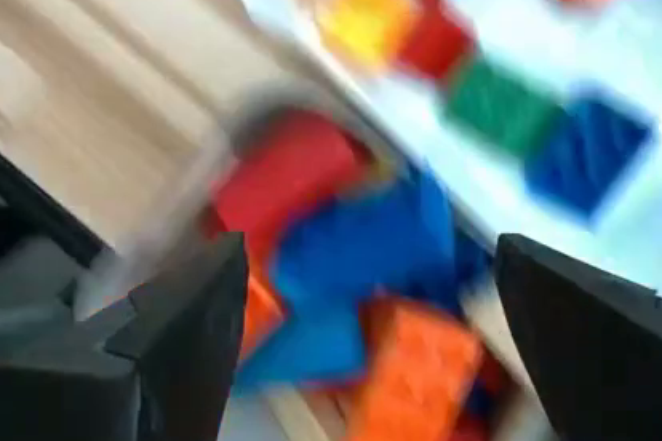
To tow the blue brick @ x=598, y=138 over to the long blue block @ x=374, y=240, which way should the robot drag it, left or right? left
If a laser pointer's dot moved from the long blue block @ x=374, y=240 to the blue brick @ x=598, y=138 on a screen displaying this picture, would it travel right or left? right
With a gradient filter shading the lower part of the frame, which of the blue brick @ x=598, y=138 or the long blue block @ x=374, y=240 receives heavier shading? the long blue block
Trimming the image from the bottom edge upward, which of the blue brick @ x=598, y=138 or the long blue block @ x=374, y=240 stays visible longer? the blue brick
